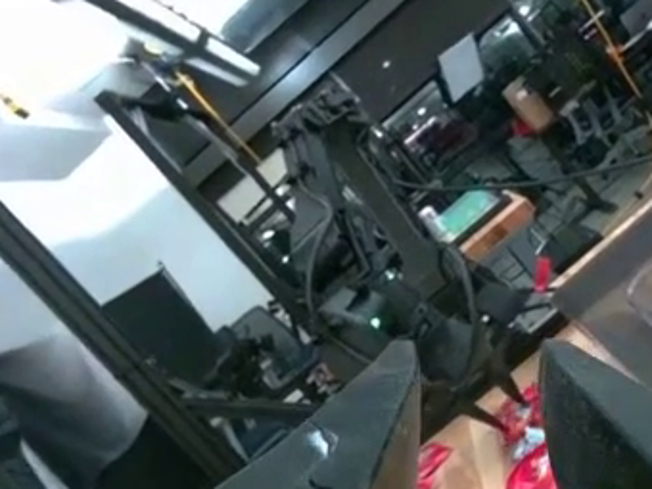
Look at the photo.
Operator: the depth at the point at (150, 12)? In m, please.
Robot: 3.4 meters
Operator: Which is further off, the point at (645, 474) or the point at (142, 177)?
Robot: the point at (142, 177)
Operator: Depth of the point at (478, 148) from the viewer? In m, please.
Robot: 4.1 meters
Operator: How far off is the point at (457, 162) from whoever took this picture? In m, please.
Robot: 4.1 meters
